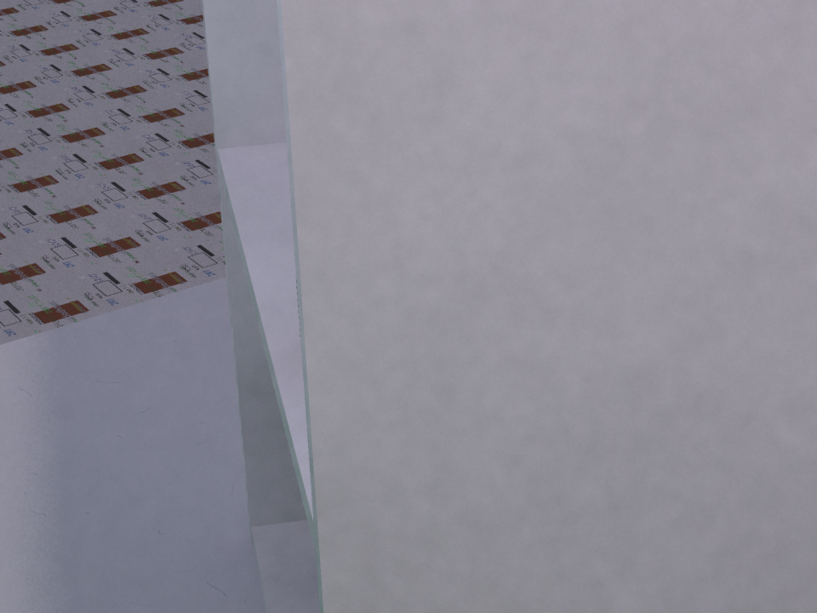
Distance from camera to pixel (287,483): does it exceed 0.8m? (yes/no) yes
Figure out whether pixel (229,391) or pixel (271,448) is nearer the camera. pixel (271,448)
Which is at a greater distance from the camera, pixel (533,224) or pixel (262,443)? pixel (262,443)
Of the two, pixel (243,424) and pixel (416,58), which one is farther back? pixel (243,424)
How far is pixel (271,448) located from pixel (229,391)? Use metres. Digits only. 0.25
